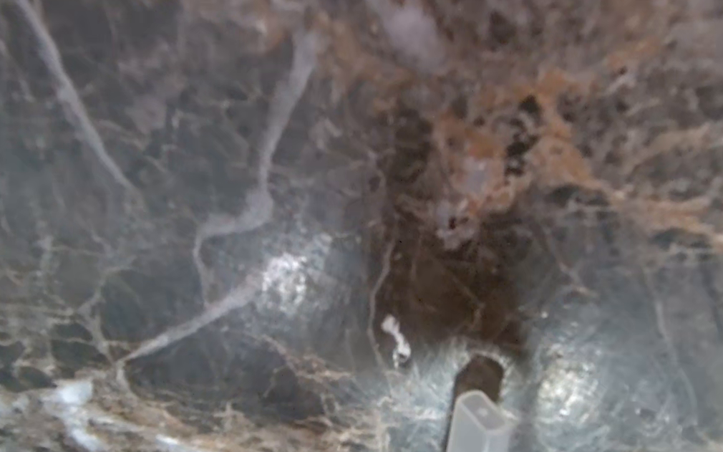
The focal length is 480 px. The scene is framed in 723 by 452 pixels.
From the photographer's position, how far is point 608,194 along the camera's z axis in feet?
0.25

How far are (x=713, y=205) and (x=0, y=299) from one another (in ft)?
0.43

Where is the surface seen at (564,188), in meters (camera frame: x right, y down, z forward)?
(0.034, -0.006, 0.077)

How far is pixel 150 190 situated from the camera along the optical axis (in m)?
0.09

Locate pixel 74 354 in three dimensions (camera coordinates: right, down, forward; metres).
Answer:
(-0.058, 0.026, 0.106)

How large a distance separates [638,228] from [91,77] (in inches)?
3.60

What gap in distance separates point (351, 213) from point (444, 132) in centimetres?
2.0

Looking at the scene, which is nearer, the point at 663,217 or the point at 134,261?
the point at 663,217

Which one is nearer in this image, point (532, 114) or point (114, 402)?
point (532, 114)

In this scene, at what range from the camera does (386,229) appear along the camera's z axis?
3.35 inches

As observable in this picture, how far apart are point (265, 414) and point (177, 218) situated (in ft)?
0.14

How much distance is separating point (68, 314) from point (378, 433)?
2.58 inches

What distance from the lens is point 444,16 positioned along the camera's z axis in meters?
0.07

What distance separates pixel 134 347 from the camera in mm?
103

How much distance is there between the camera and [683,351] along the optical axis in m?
0.08

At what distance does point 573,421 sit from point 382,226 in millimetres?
56

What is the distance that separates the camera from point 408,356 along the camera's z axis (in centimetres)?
9.3

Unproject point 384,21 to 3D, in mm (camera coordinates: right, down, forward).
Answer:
(4, -27, 75)

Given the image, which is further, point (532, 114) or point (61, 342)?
point (61, 342)

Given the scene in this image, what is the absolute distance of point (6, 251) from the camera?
10.0 cm

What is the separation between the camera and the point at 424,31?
0.07 m
